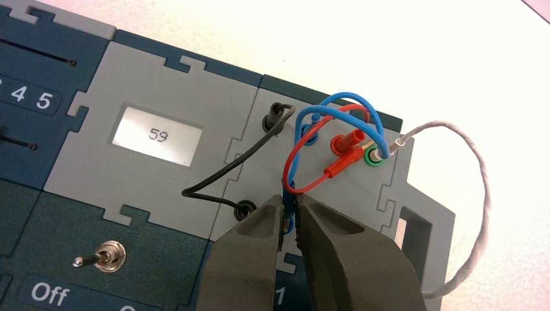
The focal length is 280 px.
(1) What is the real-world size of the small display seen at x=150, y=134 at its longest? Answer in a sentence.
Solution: Taking its longest dimension, the small display seen at x=150, y=134 measures about 5.0 cm.
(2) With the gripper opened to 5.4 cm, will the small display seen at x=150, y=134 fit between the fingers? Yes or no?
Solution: yes
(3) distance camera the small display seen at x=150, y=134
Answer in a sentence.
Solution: Measured from the camera, the small display seen at x=150, y=134 is 17.1 cm away.
